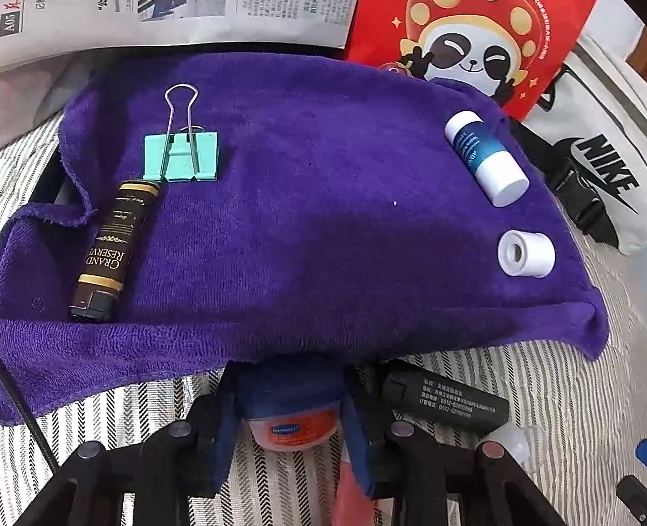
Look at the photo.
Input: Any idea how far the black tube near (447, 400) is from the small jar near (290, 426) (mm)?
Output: They're about 72 millimetres apart.
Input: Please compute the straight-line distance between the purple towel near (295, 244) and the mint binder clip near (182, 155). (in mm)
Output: I get 79 millimetres.
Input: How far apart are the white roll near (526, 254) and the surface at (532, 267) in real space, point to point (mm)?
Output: My estimate is 8 millimetres.
